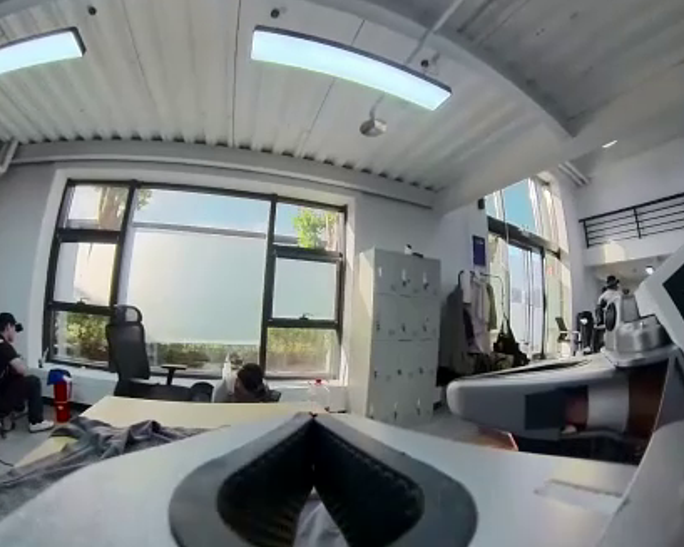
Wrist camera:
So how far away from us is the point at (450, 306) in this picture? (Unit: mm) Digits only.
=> 3185
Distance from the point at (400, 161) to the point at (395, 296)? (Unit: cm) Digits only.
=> 150.8
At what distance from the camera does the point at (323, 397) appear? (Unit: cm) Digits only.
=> 235.6
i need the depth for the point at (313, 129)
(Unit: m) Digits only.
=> 2.220
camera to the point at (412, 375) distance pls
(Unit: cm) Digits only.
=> 245.9
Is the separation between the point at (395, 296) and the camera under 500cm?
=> Yes.
